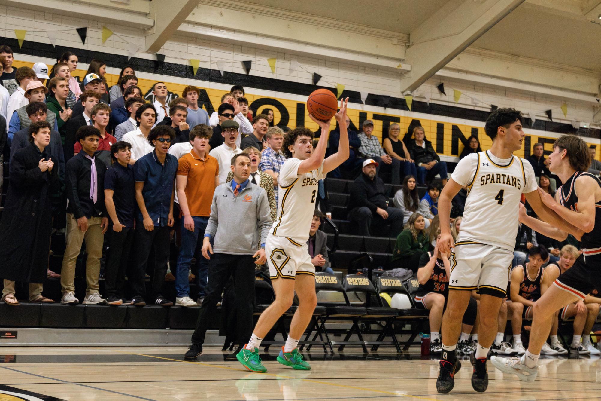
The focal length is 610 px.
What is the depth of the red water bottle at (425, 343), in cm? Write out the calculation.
Opposite edges: (425, 333), (425, 356)
Physical span ≈ 26.5 cm
Span in pixels = 356 − 333 = 23 px
Distance = focal length × physical span / span in pixels = 610 × 26.5 / 23 = 702.8 cm
